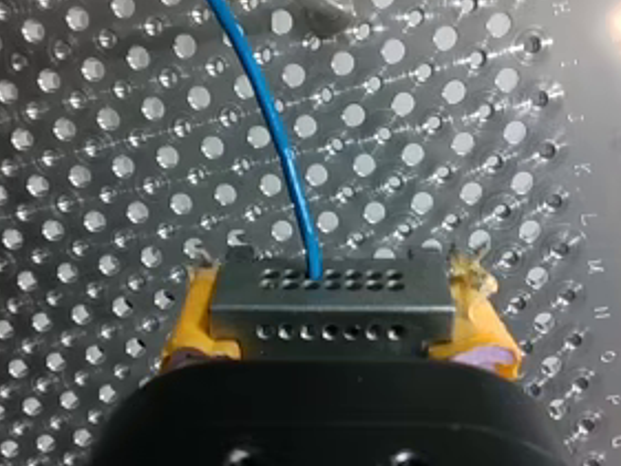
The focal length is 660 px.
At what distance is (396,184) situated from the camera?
0.897ft

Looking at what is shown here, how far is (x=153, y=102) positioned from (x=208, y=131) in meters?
0.03

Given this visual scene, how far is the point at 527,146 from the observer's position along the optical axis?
261mm

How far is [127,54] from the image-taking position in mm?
275

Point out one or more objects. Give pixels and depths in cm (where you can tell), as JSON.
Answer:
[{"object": "perforated table", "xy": [29, 202], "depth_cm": 29.7}, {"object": "connector", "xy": [330, 305]}]

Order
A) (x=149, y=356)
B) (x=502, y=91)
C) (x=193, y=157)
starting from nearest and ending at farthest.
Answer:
1. (x=502, y=91)
2. (x=193, y=157)
3. (x=149, y=356)

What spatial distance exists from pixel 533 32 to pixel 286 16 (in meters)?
0.10

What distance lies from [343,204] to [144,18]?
0.11 metres

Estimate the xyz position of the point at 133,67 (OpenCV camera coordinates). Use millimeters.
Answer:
(-72, -68, 276)

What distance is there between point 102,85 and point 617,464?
27.6cm

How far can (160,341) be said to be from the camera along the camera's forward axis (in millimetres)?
305

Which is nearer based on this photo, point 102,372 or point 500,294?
point 500,294

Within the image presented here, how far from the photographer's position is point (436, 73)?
0.851ft

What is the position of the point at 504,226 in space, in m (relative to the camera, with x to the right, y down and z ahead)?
(0.080, -0.003, 0.270)

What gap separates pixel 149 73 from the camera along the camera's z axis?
0.28 meters

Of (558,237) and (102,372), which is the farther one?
(102,372)

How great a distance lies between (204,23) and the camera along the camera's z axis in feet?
0.88

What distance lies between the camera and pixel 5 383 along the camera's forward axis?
322 millimetres
